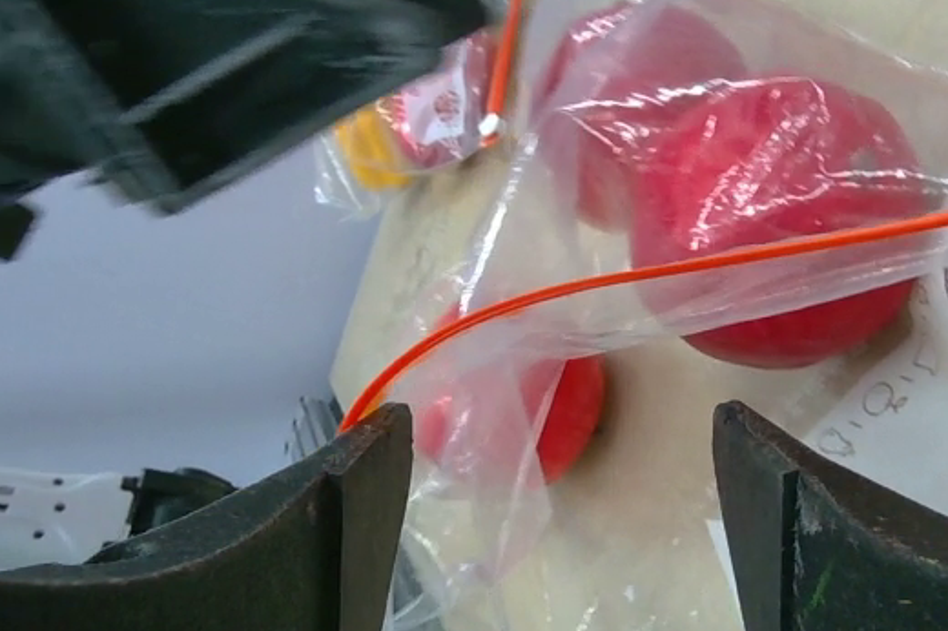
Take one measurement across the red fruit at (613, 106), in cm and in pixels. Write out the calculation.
True size ≈ 5.5 cm
Edge pixels: (558, 177), (688, 11)
Size in the image = sqrt((688 - 558)^2 + (177 - 11)^2) = 211 px
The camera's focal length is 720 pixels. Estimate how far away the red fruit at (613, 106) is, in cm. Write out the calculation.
Depth = focal length * true size / size in the image = 720 * 5.5 / 211 = 18.8 cm
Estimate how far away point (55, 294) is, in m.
0.67
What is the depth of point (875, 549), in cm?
7.3
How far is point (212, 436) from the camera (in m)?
0.77
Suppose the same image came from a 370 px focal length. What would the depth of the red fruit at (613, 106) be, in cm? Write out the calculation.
Depth = focal length * true size / size in the image = 370 * 5.5 / 211 = 9.6 cm
